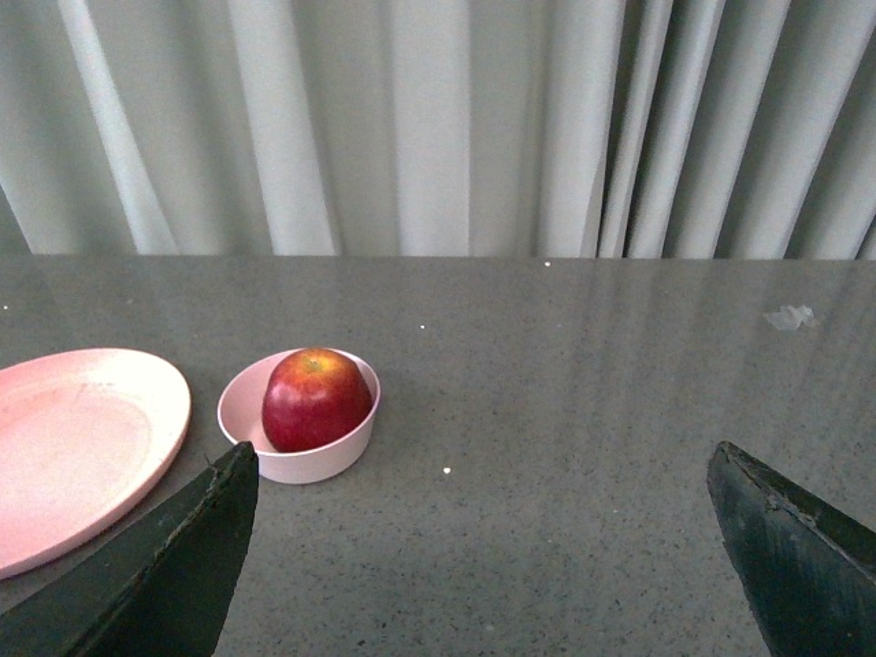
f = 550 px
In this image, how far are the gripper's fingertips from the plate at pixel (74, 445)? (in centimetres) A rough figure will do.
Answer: about 44 centimetres
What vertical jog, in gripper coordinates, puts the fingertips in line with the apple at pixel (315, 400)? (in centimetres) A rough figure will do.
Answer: down: 16 centimetres
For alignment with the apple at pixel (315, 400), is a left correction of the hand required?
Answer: yes
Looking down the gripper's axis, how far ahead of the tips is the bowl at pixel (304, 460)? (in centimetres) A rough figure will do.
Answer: about 20 centimetres
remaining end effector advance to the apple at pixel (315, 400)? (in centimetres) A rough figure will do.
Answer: about 23 centimetres
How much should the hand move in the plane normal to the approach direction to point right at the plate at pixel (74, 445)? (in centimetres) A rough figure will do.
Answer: left: 30 centimetres, down: 22 centimetres
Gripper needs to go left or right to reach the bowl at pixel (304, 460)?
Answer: left
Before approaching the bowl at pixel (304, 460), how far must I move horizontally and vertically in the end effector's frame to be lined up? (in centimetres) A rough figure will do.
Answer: left: 10 centimetres, down: 19 centimetres
